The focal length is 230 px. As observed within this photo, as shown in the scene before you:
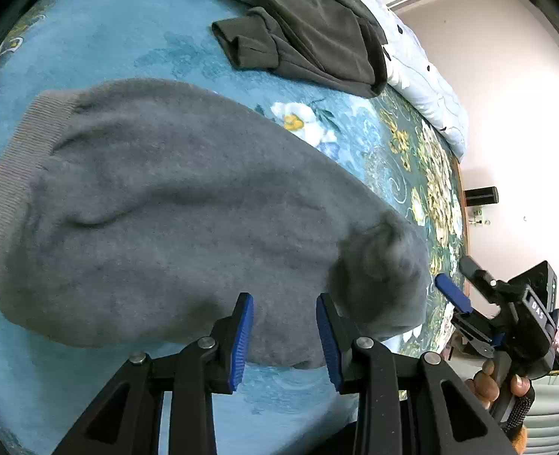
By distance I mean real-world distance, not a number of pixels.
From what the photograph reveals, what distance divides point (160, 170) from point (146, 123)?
0.112 feet

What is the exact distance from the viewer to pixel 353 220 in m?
0.250

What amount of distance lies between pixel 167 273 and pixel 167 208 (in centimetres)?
4.1

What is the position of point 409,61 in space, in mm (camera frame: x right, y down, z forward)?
(386, -510, 479)

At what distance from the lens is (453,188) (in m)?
0.728

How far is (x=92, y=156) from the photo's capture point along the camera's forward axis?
0.313ft

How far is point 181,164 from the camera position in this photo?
0.133 metres

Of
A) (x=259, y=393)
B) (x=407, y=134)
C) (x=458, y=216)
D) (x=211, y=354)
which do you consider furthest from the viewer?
(x=458, y=216)

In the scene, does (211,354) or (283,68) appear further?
(283,68)

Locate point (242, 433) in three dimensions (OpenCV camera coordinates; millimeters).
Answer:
(-37, 199, 157)

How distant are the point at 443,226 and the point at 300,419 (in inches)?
25.20

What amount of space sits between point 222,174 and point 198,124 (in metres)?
0.040

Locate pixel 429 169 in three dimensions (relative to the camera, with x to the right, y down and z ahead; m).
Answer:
(0.412, -0.166, 0.529)

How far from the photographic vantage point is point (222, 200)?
163mm

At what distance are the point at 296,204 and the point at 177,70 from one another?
0.579 ft

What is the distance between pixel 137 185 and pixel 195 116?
63 mm

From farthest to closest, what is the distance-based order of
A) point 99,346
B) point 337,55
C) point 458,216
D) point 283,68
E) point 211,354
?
point 458,216
point 337,55
point 283,68
point 99,346
point 211,354

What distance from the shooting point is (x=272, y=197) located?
0.193m

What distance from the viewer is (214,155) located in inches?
5.83

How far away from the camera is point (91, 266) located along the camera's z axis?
102 millimetres

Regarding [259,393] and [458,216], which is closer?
[259,393]

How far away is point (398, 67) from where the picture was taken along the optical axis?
0.403m

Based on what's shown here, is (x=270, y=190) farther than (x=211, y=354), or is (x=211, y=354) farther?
(x=270, y=190)
